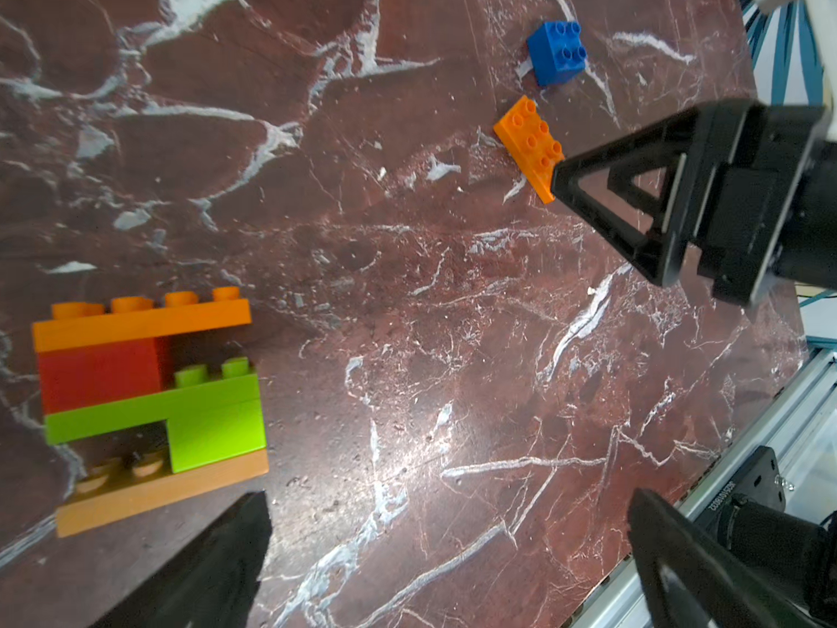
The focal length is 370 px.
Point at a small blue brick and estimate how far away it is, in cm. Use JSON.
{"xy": [557, 53], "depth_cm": 27.4}
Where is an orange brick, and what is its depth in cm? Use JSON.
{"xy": [520, 129], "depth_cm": 26.9}
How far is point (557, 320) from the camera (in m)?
0.292
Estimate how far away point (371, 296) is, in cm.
22.0
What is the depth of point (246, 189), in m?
0.199
